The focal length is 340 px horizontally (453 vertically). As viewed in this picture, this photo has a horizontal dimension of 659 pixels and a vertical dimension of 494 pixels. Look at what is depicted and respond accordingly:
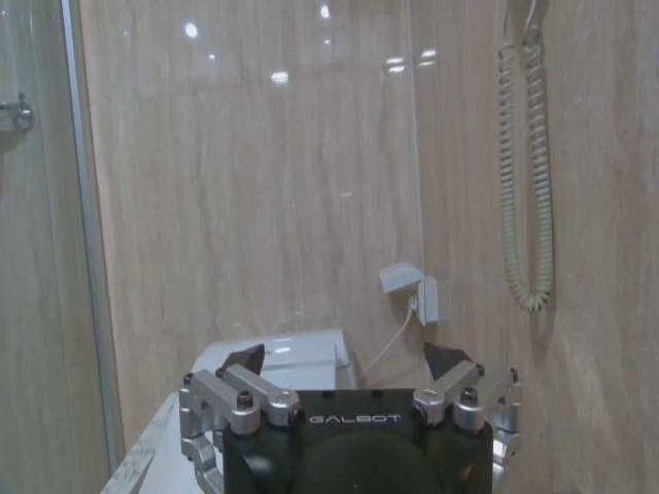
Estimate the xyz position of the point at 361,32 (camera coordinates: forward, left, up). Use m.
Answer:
(0.898, -0.079, 0.442)

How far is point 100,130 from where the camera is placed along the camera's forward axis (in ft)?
2.974

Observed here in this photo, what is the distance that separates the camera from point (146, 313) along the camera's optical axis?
0.933 meters

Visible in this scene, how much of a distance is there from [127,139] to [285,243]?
0.486 m

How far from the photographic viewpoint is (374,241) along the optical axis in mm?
929

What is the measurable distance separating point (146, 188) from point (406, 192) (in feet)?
2.352

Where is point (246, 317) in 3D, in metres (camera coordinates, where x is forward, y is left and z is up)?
(0.933, 0.241, -0.139)

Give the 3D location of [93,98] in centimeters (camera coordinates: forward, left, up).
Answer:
(90.0, 65.1, 31.1)

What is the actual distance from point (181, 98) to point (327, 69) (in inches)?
15.86

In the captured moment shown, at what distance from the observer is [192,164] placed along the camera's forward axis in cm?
91.4

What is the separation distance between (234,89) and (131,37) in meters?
0.299

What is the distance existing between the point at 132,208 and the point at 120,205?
0.031 m

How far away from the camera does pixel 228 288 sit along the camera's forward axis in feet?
3.055

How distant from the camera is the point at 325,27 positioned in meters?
0.900

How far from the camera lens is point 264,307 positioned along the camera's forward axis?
3.054 feet

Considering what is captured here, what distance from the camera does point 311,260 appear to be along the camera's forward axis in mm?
929

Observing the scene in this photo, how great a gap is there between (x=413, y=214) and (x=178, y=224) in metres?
0.650

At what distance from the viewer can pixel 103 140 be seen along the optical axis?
0.909 m
